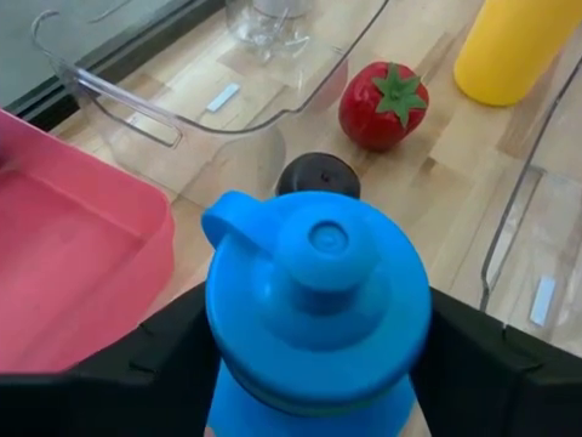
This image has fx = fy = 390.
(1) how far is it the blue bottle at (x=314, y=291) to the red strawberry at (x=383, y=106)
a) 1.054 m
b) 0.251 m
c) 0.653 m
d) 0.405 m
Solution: b
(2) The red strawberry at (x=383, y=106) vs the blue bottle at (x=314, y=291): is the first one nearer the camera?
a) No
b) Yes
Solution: a
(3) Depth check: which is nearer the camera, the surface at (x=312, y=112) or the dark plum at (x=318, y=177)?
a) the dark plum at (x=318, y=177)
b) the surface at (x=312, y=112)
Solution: a
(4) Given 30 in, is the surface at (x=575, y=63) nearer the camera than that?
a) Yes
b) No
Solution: a
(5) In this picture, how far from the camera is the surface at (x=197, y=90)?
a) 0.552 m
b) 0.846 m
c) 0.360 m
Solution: c
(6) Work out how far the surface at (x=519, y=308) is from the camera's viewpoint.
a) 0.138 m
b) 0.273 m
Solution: b
